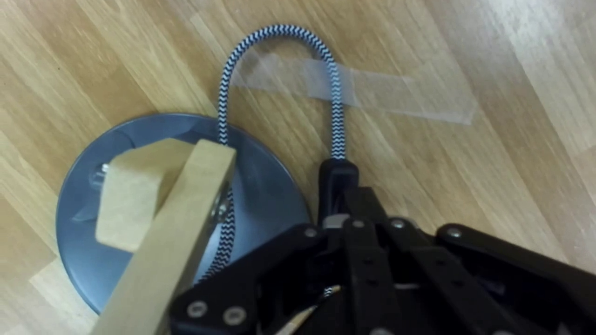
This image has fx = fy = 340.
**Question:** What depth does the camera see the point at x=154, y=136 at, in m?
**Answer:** 0.180

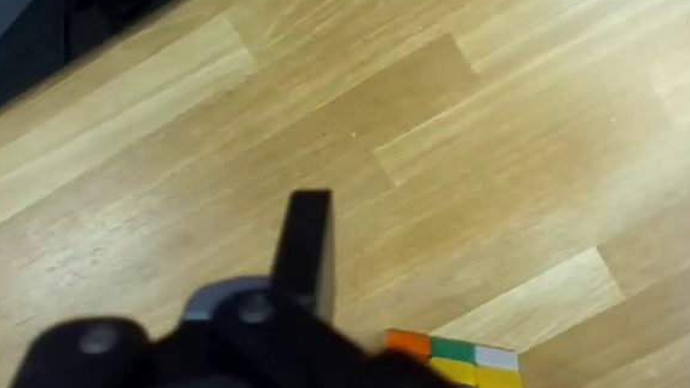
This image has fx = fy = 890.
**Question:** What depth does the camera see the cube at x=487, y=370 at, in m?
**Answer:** 0.370

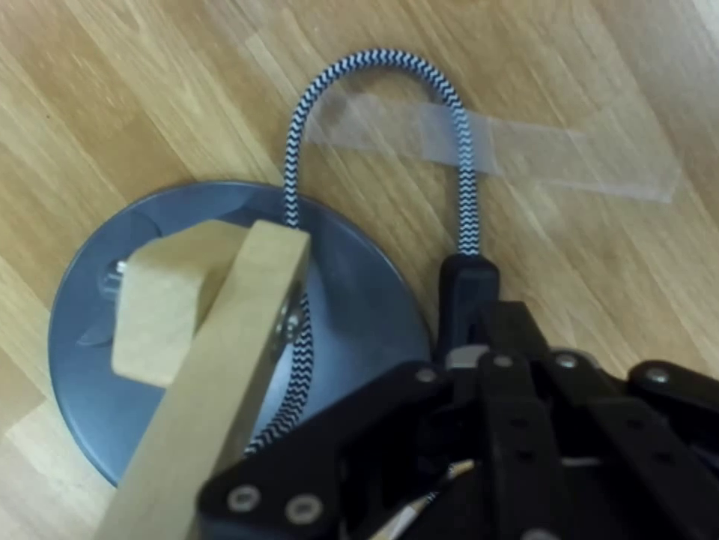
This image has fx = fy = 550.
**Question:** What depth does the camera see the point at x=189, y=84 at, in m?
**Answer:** 0.192

